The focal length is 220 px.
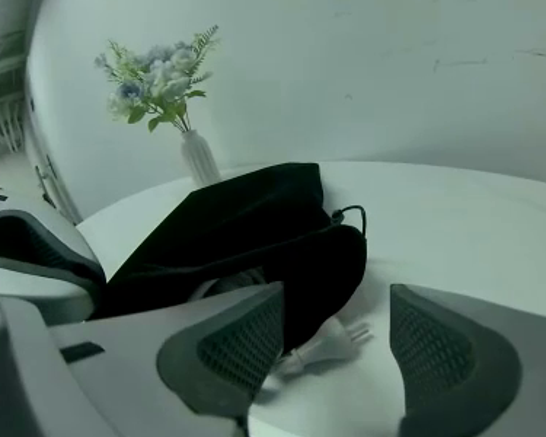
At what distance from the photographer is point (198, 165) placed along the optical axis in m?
0.49

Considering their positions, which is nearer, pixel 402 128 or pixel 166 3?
pixel 402 128

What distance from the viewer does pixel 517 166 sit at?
0.25 m

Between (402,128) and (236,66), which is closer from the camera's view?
(402,128)

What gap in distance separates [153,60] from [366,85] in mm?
389

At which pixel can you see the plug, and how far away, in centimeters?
(328, 343), 14.1 centimeters

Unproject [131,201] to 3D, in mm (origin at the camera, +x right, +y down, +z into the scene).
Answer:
(-435, -37, 656)

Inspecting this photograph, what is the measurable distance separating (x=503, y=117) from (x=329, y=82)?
334 millimetres

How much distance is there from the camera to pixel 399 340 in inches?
3.76

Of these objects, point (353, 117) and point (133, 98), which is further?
point (353, 117)

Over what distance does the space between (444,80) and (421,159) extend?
0.15 m

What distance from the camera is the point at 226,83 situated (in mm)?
451

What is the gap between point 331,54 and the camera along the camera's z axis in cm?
31.6

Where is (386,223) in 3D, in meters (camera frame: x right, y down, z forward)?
(0.131, 0.010, 0.236)

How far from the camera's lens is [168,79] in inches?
12.88

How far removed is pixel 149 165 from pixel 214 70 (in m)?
0.41

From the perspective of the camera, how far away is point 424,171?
30.4 centimetres

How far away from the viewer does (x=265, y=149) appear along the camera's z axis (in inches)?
19.91
